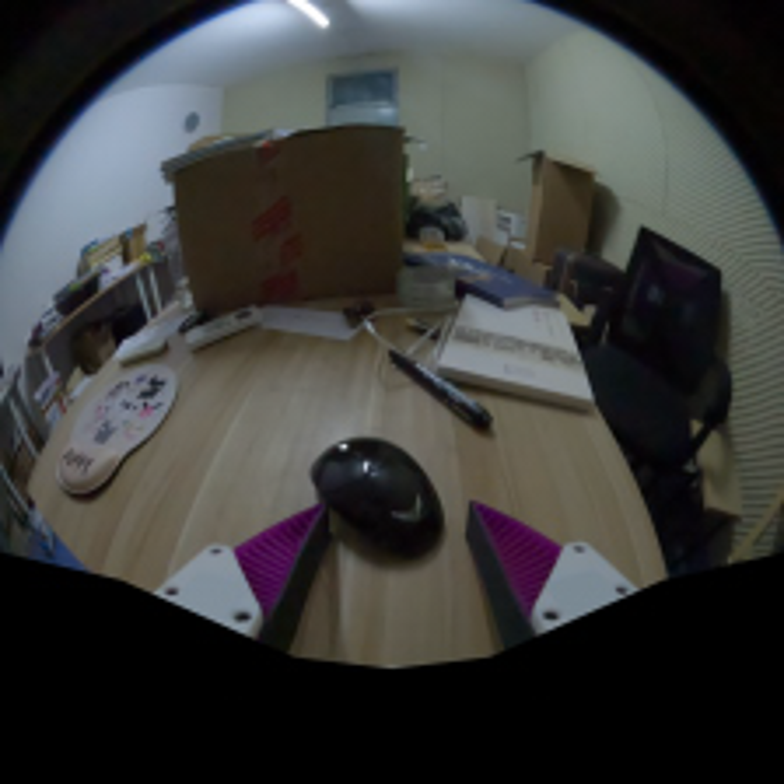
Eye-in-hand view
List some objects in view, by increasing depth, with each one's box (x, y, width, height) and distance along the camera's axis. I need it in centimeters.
- black computer mouse: [312, 438, 132, 118]; 17.7 cm
- black pen: [388, 350, 106, 80]; 28.2 cm
- white book: [438, 294, 157, 116]; 34.5 cm
- cardboard box: [175, 126, 231, 189]; 42.4 cm
- white remote control: [186, 308, 73, 42]; 43.3 cm
- white paper sheet: [262, 304, 95, 36]; 46.0 cm
- blue book: [402, 252, 158, 56]; 50.3 cm
- cardboard box: [518, 150, 77, 116]; 139.6 cm
- cardboard box: [500, 242, 50, 45]; 206.8 cm
- cardboard box: [476, 234, 32, 32]; 242.2 cm

